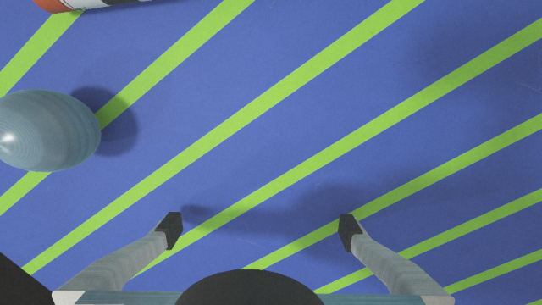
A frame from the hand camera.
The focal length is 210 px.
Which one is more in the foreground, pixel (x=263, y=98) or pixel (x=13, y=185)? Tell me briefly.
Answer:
Pixel (x=263, y=98), by the look of it.
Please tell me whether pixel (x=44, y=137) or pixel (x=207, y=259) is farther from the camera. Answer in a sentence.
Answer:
That's pixel (x=207, y=259).
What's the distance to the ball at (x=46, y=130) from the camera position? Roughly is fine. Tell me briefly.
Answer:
About 9 cm from the camera.
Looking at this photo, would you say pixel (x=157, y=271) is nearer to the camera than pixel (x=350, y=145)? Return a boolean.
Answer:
False
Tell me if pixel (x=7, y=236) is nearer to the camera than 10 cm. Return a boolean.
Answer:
False
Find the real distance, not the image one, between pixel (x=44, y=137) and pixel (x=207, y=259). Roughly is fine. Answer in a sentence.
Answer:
It comes to 11 cm.
